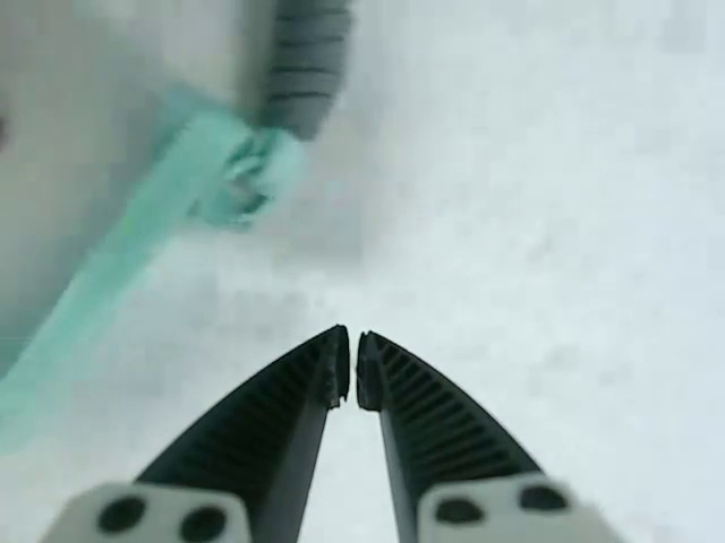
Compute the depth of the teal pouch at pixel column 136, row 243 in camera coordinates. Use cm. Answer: approx. 11.6cm
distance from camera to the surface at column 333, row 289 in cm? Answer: approx. 15.8cm
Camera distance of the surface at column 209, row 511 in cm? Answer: approx. 7.7cm
